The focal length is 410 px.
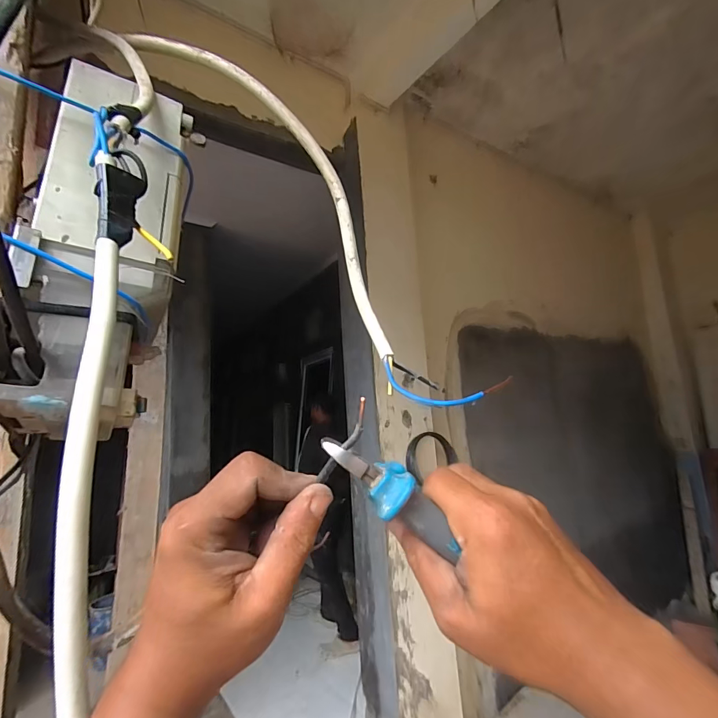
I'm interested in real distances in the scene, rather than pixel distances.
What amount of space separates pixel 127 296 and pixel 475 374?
94.24 inches

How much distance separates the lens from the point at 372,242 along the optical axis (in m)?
2.06

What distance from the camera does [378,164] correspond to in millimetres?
2181

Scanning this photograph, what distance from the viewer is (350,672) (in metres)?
2.17

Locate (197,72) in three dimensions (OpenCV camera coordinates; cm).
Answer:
(-70.3, -124.6, 176.5)

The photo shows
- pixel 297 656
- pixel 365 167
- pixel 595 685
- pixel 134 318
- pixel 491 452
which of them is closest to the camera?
pixel 595 685

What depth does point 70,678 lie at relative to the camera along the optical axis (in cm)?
12.7

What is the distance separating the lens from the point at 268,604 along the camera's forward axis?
0.20 m

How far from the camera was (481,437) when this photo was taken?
276.7 centimetres

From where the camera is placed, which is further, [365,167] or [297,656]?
[297,656]

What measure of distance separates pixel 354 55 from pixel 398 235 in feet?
3.21

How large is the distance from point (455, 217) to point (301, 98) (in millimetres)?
1190

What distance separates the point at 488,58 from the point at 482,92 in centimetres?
19.2

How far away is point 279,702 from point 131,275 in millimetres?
2543

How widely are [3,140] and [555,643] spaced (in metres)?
0.38

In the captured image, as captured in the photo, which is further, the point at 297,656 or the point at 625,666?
the point at 297,656

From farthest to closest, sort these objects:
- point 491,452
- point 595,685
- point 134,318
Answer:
point 491,452 → point 134,318 → point 595,685

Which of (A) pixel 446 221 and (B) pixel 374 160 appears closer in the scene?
(B) pixel 374 160

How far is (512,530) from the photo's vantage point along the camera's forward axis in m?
0.19

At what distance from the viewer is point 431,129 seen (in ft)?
8.26

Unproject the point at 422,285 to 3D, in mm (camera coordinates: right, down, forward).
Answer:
(395, -452, 2511)

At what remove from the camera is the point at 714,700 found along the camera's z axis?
17.0 centimetres

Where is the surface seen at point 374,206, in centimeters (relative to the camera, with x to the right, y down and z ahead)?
(8.2, -78.3, 208.5)
